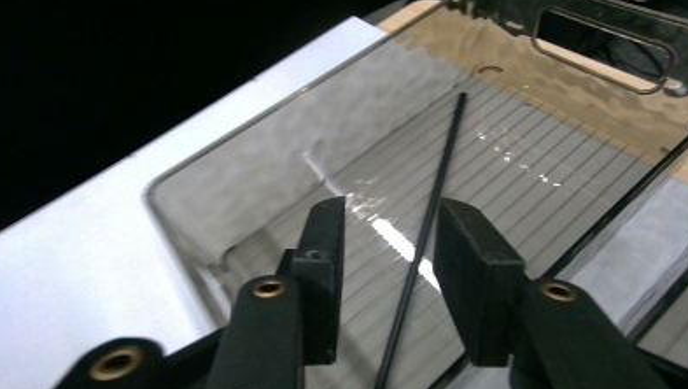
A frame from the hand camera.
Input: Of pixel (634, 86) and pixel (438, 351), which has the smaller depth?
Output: pixel (438, 351)
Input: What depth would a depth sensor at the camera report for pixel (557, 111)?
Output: about 0.261 m
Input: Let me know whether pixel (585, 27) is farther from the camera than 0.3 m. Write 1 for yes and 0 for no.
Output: 0
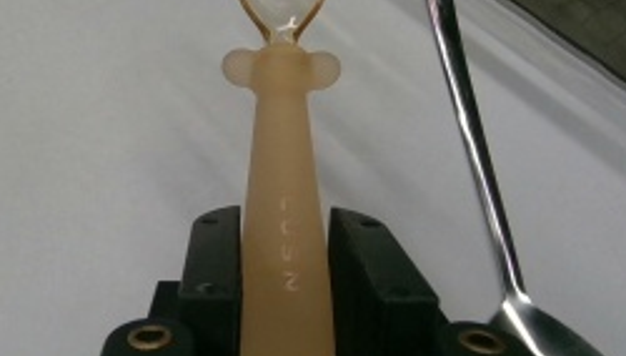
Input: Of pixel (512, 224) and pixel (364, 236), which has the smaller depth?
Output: pixel (364, 236)
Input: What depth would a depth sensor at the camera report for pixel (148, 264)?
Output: about 0.150 m
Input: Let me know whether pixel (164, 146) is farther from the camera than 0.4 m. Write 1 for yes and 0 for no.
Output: 0
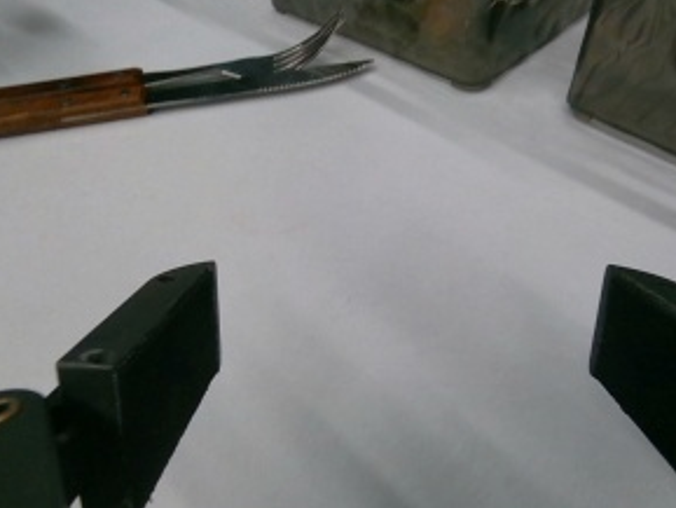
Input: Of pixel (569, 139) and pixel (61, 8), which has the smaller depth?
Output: pixel (569, 139)
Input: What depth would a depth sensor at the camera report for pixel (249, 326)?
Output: about 0.159 m
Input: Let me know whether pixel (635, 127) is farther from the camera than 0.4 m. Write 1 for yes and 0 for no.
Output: 0
